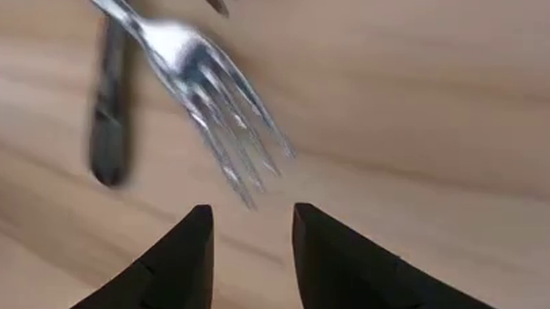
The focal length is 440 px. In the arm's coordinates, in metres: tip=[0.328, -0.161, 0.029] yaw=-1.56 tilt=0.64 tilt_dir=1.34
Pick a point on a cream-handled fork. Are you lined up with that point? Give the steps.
Cream-handled fork: at (199, 75)
Going straight down, the gripper lands at: (308, 188)
Gap right in the image ≈ -0.038 m
Gap up in the image ≈ 0.033 m
Image right, in the arm's axes = (cos(yaw), sin(yaw)) = (cos(-1.56), sin(-1.56)) = (0.011, -1.000)
Image up, in the arm's axes = (-sin(yaw), cos(yaw)) = (1.000, 0.011)
Move = gap right × image right + gap up × image up = -0.038 × (0.011, -1.000) + 0.033 × (1.000, 0.011) = (0.033, 0.038) m
New position = tip + move = (0.328, -0.161) + (0.033, 0.038) = (0.361, -0.123) m
Distance to move = √(0.033² + 0.038²) = 0.050 m
Lined up (within 0.02 m)? 0.050 ≥ 0.02, so no
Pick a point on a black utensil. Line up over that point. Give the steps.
Black utensil: at (113, 130)
Going straight down, the gripper lands at: (308, 188)
Gap right in the image ≈ -0.079 m
Gap up in the image ≈ 0.010 m
Image right, in the arm's axes = (cos(yaw), sin(yaw)) = (cos(-1.56), sin(-1.56)) = (0.011, -1.000)
Image up, in the arm's axes = (-sin(yaw), cos(yaw)) = (1.000, 0.011)
Move = gap right × image right + gap up × image up = -0.079 × (0.011, -1.000) + 0.010 × (1.000, 0.011) = (0.009, 0.079) m
New position = tip + move = (0.328, -0.161) + (0.009, 0.079) = (0.337, -0.082) m
Distance to move = √(0.009² + 0.079²) = 0.080 m
Lined up before moving (within 0.02 m)? 0.080 ≥ 0.02, so no
